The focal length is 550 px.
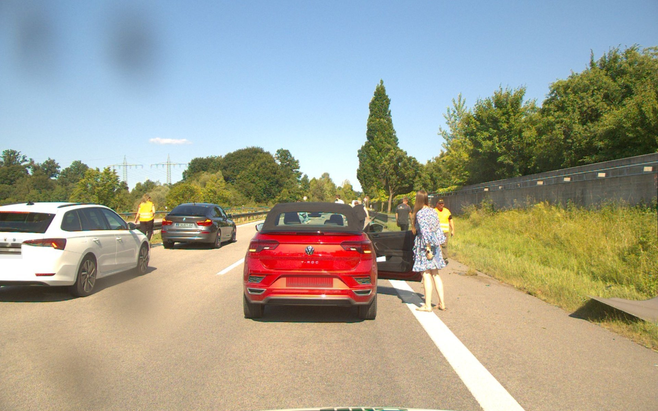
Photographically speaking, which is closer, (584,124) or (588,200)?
(588,200)

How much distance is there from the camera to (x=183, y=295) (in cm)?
928

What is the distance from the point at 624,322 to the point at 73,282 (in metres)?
7.91

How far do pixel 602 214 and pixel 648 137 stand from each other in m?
3.26

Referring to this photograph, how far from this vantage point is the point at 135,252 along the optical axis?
36.6 feet

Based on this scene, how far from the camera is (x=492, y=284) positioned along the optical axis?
430 inches

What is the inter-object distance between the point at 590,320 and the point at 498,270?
513 cm

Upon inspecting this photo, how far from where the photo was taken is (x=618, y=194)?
16.7 meters

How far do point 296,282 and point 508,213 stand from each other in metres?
18.8

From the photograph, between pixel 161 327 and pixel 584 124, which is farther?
pixel 584 124

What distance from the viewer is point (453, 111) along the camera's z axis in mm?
43665

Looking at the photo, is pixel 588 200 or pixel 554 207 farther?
pixel 554 207

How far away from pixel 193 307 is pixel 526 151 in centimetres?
2361

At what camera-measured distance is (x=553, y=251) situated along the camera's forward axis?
1554cm

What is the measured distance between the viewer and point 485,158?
31.4 meters

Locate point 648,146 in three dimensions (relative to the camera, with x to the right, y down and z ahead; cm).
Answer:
(987, -167, 1741)

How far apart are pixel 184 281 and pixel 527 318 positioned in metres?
6.44

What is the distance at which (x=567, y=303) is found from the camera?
8.83m

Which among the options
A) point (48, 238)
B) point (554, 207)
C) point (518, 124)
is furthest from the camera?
point (518, 124)

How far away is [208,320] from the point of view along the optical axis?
730 centimetres

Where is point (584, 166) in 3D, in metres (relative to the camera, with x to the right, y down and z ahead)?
(8.54, -1.15, 18.91)

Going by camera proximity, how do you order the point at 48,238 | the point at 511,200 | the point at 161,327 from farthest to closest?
the point at 511,200 > the point at 48,238 > the point at 161,327

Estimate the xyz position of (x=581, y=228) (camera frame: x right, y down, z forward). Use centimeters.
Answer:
(717, 72, 1604)
